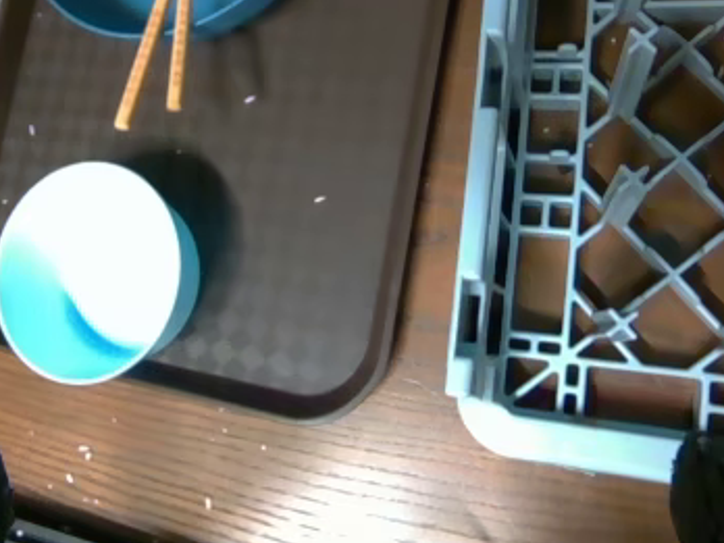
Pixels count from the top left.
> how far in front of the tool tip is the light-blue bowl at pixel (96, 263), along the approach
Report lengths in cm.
29.3cm
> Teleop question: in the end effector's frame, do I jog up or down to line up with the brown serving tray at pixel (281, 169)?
down
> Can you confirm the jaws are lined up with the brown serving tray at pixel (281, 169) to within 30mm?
no
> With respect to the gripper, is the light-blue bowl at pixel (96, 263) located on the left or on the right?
left
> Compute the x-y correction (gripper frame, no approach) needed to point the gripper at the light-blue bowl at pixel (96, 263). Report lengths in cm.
13.9cm to the left and 10.7cm down
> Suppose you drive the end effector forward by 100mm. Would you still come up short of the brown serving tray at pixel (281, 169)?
yes
